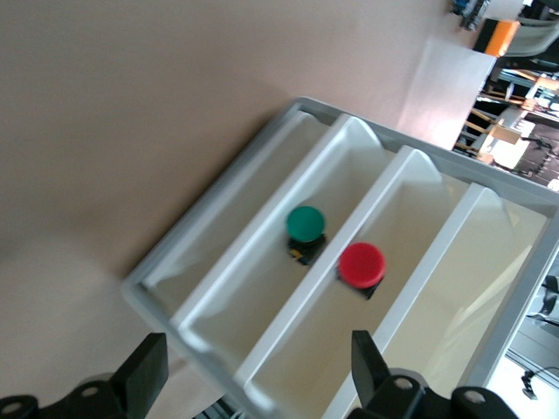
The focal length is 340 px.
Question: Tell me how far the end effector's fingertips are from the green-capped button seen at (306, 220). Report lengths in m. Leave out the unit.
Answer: 0.180

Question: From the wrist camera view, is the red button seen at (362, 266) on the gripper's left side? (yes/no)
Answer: no

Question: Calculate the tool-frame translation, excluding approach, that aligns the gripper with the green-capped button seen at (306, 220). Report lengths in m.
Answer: 0.033 to the right / 0.040 up

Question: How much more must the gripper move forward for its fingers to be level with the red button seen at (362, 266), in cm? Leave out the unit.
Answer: 12.0

